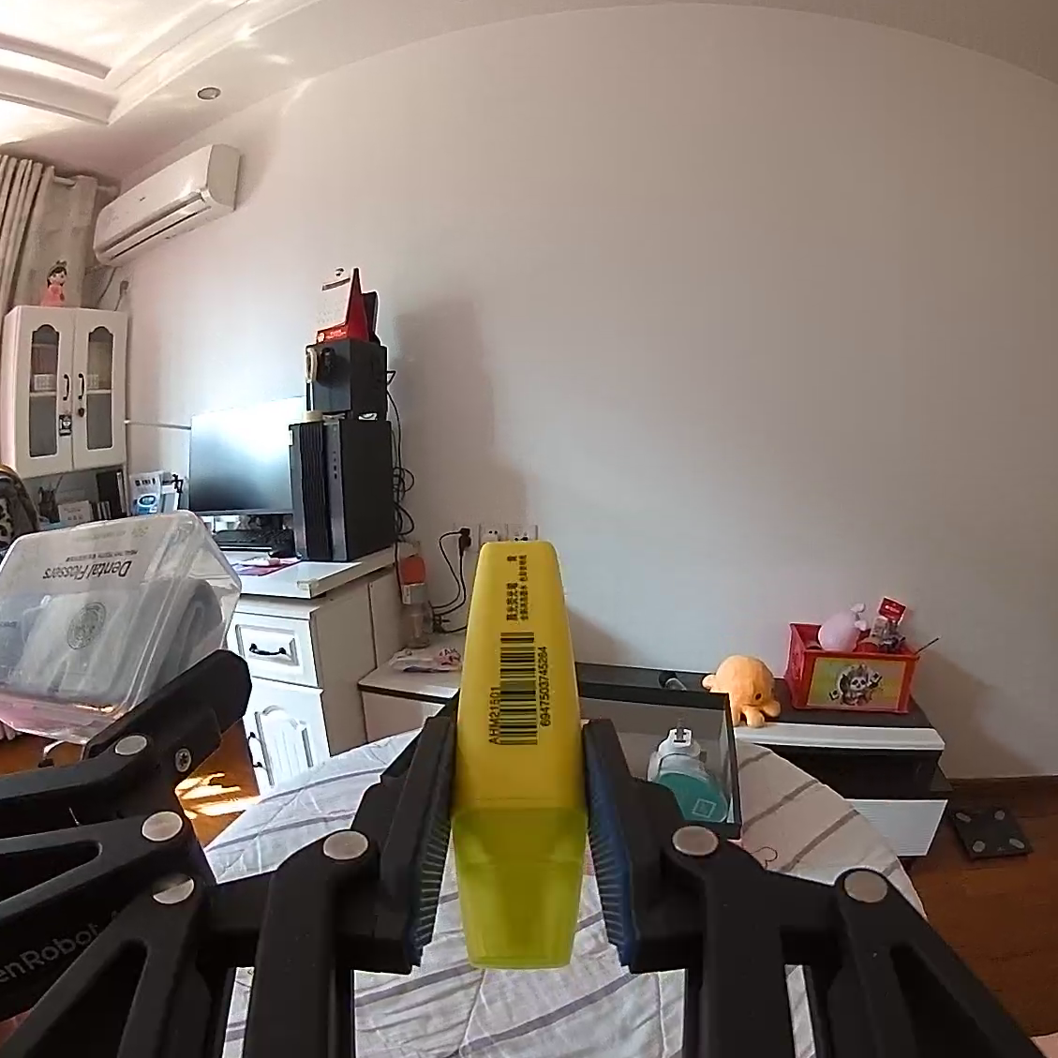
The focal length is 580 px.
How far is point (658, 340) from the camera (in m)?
1.38
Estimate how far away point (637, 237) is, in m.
1.33
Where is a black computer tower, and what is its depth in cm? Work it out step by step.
Location: (339, 459)
Endpoints: (339, 418), (346, 560)
Size in pixels = sqrt((346 - 339)**2 + (560 - 418)**2) = 142 px
True size ~ 35.7 cm
Distance = focal length * true size / size in pixels = 580 * 35.7 / 142 = 145.8 cm
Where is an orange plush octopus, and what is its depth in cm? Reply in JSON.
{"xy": [746, 679], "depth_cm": 122.2}
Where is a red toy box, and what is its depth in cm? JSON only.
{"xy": [824, 679], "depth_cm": 123.9}
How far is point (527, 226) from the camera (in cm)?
140.5
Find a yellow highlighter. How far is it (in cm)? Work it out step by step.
Location: (516, 785)
Endpoints: (455, 755), (581, 755)
Size in pixels = 581 - 455 = 126 px
True size ~ 2.3 cm
Distance = focal length * true size / size in pixels = 580 * 2.3 / 126 = 10.6 cm
